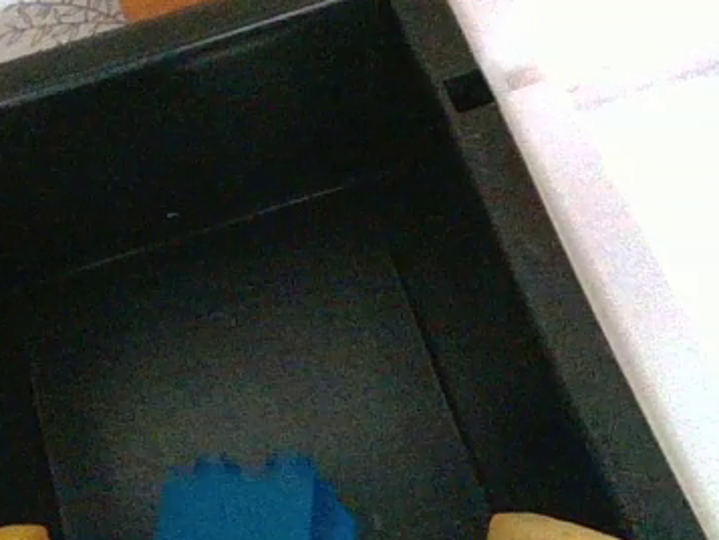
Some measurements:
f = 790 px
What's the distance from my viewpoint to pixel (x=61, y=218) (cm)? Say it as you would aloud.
seventeen centimetres
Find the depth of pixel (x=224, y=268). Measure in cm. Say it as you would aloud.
twenty centimetres
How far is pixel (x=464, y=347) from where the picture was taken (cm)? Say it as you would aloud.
seventeen centimetres
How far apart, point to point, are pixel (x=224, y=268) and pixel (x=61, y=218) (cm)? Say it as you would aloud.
five centimetres
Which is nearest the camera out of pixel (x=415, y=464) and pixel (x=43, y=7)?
pixel (x=415, y=464)
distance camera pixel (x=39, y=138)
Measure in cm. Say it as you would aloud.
fourteen centimetres
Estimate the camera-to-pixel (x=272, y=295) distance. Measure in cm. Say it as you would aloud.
twenty centimetres
